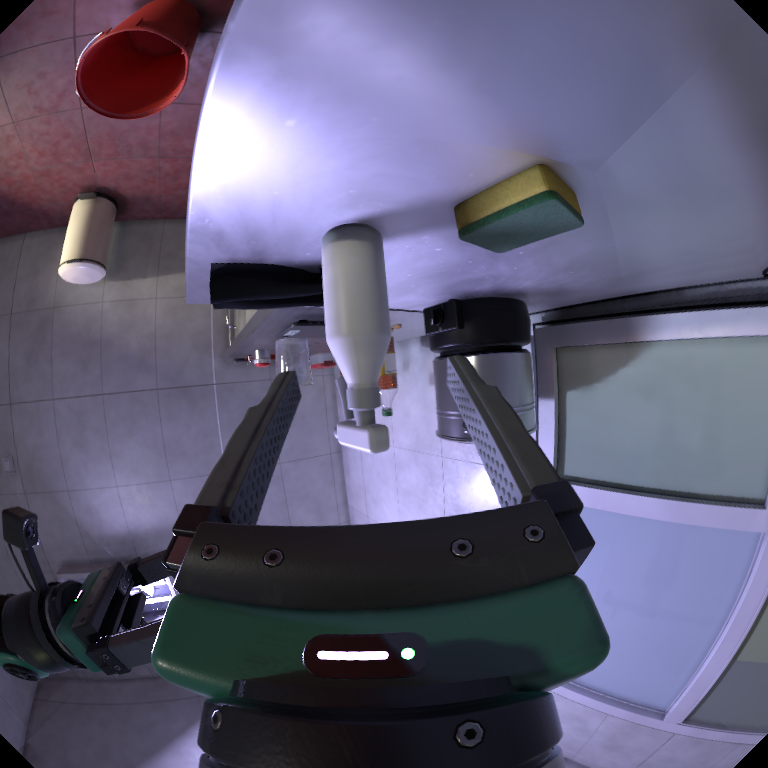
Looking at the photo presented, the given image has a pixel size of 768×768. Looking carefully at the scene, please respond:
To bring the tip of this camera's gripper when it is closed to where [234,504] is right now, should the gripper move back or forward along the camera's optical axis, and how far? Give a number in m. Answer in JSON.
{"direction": "back", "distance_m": 0.088}

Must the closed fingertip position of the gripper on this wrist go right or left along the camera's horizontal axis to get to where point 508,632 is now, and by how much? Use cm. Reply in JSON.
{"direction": "right", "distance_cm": 2.6}

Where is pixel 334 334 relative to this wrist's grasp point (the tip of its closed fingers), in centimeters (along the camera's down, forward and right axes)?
(-3.8, 9.3, -3.6)

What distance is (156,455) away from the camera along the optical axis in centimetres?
120.6

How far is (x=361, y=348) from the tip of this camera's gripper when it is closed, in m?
0.096

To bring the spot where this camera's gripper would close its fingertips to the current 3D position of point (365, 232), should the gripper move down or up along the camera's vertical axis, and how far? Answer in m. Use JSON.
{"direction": "up", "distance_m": 0.131}

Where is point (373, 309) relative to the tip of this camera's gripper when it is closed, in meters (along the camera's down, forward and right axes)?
(-0.059, 0.091, -0.003)

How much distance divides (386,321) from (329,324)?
50mm

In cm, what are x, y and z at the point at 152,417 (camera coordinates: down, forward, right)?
(16.0, 120.7, -110.7)

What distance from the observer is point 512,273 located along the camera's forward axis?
0.428m

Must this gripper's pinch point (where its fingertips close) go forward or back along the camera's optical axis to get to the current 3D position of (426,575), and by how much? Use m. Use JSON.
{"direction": "back", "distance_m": 0.120}

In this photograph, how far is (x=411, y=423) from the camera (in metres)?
1.239

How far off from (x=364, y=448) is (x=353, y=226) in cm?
19.8

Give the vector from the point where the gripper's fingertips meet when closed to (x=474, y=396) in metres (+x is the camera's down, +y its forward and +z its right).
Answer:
(0.009, -0.044, 0.043)

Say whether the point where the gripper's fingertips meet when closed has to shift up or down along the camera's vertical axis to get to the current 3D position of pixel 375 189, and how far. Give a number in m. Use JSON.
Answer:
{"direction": "up", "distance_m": 0.143}

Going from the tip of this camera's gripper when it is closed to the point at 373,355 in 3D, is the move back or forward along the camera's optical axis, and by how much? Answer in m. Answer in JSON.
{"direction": "forward", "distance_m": 0.098}

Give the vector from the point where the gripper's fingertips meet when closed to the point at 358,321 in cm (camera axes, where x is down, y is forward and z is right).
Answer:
(-4.8, 8.7, -1.5)

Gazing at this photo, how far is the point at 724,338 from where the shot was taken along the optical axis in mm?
339

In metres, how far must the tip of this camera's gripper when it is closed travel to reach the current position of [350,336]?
0.097
